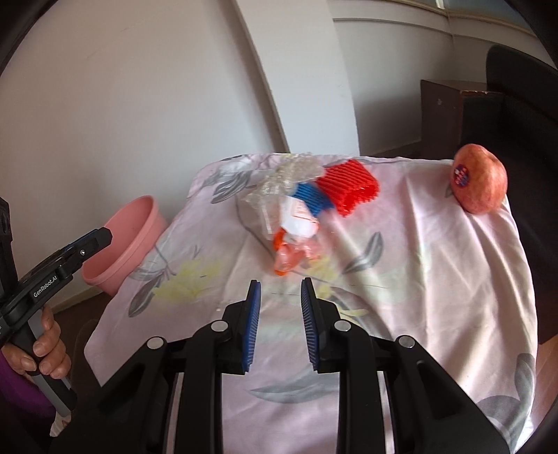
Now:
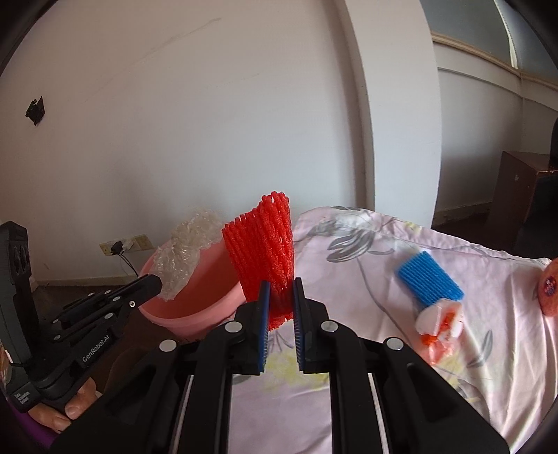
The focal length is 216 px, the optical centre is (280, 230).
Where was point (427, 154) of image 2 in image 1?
[334, 98]
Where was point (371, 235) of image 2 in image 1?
[249, 174]
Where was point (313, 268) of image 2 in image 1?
[198, 212]
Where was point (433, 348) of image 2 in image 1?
[285, 252]
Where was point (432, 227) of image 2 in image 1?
hidden
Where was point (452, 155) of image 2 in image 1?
[374, 99]
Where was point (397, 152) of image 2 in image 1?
[300, 102]
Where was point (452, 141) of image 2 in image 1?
[373, 84]
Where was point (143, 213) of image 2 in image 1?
[95, 218]
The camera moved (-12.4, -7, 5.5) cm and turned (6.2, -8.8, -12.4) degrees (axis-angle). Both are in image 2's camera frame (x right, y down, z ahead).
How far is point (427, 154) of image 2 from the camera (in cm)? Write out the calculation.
Match in image 1: (334, 98)
Lens distortion: too large to triangulate
Estimated depth ~ 55.6 cm
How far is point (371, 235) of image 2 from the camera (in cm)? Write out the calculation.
Match in image 1: (249, 174)
Lens distortion: too large to triangulate
Estimated depth ~ 31.9 cm
